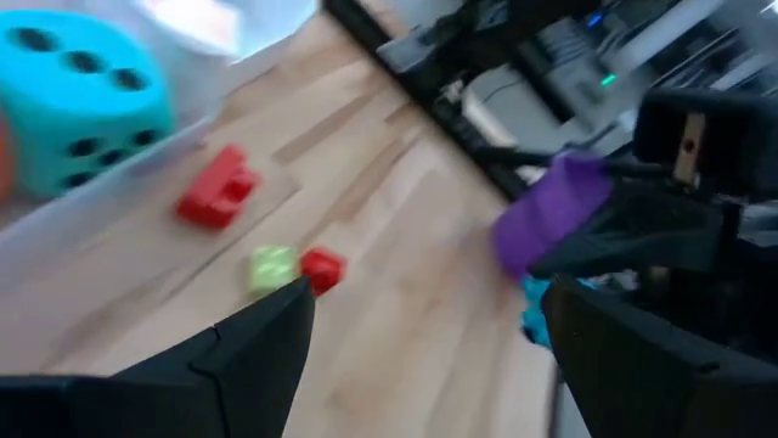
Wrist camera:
the light blue block located at (85, 96) vertical offset from gripper line, end-effector frame: up 0.048 meters
fingertips to the red block located at (212, 201): 0.229 meters
gripper advance to level with the green block located at (274, 271): 0.171 meters
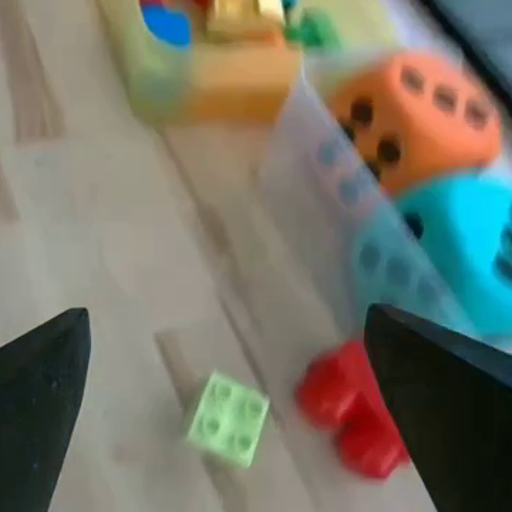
the red block located at (337, 396) vertical offset from gripper line, end-effector frame: down 0.089 meters
fingertips to the orange die located at (414, 111): 0.200 meters
gripper advance to level with the red block located at (337, 396): 0.091 meters
